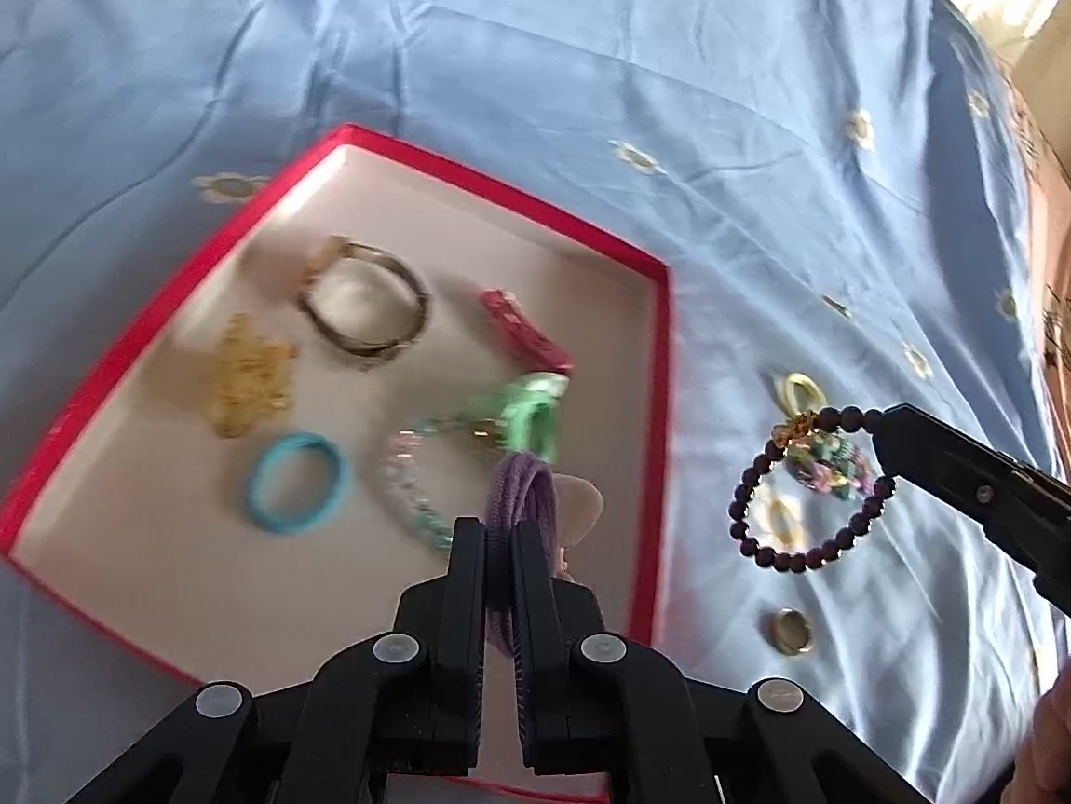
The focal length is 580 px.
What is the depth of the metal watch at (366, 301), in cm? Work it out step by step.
Actual size: about 5.9 cm
Edge pixels: (311, 258), (415, 341)
Apparent size = sqrt((415 - 311)^2 + (341 - 258)^2) = 133 px
Distance = focal length * actual size / apparent size = 580 * 5.9 / 133 = 25.7 cm
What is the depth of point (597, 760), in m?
0.065
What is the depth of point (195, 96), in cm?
32.8
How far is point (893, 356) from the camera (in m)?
0.424
